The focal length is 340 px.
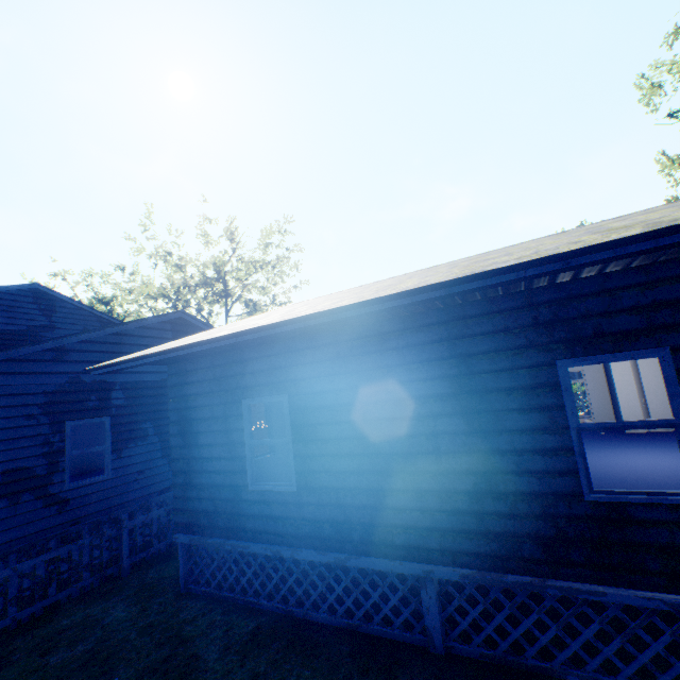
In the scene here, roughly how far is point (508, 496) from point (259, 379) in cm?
422

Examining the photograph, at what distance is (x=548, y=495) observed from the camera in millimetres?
4008

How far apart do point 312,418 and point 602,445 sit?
9.57m

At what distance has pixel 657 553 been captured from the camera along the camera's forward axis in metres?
3.54

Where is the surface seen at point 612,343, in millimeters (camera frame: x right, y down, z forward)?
(3079, 42, 3842)

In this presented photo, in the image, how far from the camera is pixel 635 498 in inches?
143

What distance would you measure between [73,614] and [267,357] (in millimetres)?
6049

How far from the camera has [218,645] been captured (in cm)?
507

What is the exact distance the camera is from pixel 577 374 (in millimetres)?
45969

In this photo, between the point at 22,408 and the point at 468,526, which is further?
the point at 22,408

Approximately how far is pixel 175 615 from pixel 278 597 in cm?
191

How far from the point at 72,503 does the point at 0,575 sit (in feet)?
7.59

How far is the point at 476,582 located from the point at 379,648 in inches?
68.0

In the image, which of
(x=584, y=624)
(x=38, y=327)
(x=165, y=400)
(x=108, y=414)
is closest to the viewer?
(x=584, y=624)

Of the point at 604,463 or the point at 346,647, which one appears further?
the point at 604,463

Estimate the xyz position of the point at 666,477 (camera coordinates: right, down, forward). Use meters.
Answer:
(6.65, 2.80, 6.92)

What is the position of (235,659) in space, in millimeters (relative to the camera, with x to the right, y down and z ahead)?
(-1466, 4472, 4762)

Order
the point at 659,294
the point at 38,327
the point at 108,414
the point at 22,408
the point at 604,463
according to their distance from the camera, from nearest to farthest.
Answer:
the point at 659,294 < the point at 22,408 < the point at 604,463 < the point at 108,414 < the point at 38,327

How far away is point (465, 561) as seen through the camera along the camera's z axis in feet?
14.3

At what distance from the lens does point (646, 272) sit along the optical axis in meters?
3.75

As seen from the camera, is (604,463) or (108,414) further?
(108,414)

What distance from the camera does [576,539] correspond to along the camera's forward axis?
3859 mm

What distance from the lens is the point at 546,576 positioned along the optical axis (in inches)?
156
